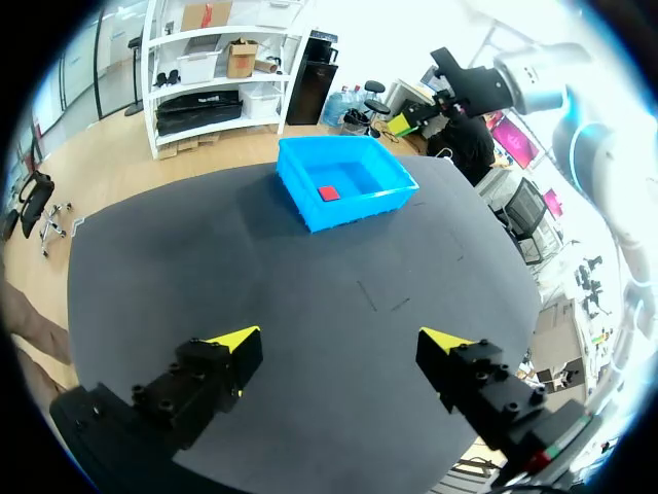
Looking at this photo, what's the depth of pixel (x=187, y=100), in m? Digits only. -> 1.037
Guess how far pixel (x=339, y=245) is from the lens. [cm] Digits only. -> 34.1
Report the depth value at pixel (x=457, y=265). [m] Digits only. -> 0.420
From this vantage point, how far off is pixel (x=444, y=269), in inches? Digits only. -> 15.7
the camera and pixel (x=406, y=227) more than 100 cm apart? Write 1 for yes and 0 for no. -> 0
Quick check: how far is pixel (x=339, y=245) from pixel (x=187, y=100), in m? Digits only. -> 1.774
